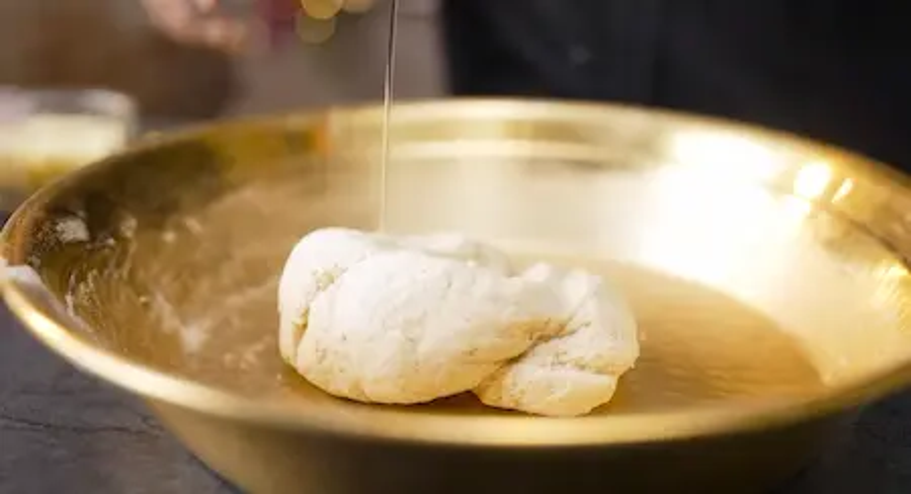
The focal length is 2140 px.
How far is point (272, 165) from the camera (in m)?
1.07
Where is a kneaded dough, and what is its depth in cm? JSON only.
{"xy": [450, 322], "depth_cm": 84.4}
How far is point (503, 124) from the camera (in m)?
1.10
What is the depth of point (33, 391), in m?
0.94
